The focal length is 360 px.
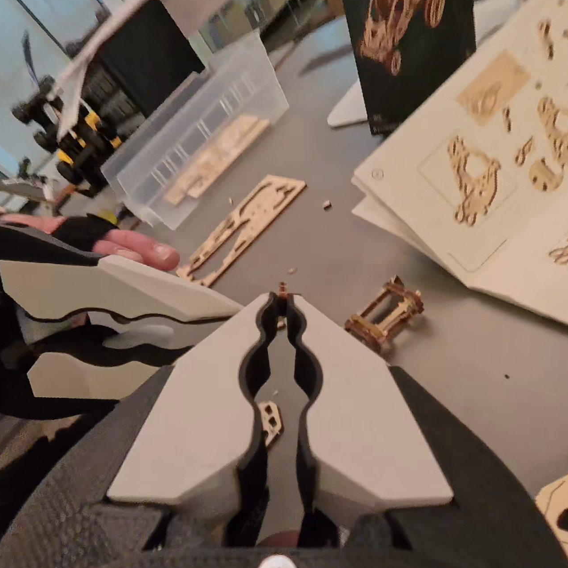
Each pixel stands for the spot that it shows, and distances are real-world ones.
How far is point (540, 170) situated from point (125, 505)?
247mm

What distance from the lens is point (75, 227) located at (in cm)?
19.4

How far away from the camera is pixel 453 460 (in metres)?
0.066

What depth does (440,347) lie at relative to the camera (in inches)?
7.35

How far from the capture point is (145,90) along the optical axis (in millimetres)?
723

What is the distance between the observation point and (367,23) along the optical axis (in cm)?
30.9

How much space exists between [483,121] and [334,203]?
145 millimetres

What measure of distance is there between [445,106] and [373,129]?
152 mm

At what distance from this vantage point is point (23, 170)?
1959 mm

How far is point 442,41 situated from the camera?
275 millimetres

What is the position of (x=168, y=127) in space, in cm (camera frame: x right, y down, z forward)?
(-15.4, -20.2, 51.1)

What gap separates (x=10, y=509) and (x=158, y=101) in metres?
0.710

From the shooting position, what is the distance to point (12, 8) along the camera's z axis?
13.599 ft

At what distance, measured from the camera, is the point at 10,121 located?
13.839 ft

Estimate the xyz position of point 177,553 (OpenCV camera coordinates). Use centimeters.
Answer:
(-1.5, 3.9, 4.7)

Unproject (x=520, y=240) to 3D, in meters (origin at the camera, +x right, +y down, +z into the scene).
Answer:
(0.126, -0.021, 0.196)
